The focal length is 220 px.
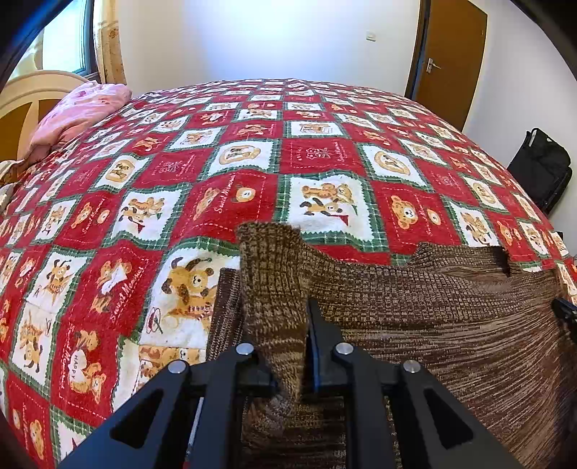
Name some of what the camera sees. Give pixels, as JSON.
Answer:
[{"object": "black bag", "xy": [541, 166]}]

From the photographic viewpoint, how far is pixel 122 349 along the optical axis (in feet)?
0.336

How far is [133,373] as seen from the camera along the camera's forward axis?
0.094 metres

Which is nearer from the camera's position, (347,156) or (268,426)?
(268,426)

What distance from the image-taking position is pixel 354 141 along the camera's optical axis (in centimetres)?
27.6

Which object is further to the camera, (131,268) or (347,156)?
(347,156)

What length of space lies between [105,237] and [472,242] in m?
0.385

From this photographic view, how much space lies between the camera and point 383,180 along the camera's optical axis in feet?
0.726

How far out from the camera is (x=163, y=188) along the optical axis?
0.216 m

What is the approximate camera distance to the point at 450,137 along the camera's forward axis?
427 millimetres

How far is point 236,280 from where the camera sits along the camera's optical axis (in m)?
0.129

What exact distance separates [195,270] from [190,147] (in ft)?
0.770

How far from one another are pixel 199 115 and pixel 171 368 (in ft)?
1.606

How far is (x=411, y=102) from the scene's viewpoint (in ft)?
2.285

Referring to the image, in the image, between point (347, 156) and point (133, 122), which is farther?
point (133, 122)

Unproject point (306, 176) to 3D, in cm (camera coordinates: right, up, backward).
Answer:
(1.6, 7.2, -21.3)

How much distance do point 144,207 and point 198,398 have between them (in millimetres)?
205

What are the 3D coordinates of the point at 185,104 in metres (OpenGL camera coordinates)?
(-0.291, 0.400, -0.471)
